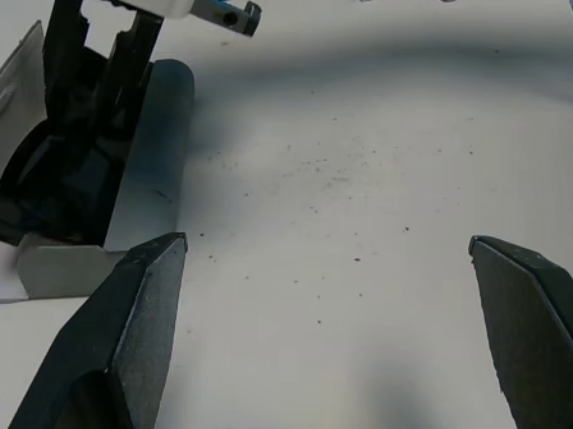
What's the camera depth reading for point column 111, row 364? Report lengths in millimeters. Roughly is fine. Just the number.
77
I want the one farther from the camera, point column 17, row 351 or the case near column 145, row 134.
case near column 145, row 134
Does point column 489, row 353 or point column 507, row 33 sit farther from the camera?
point column 507, row 33
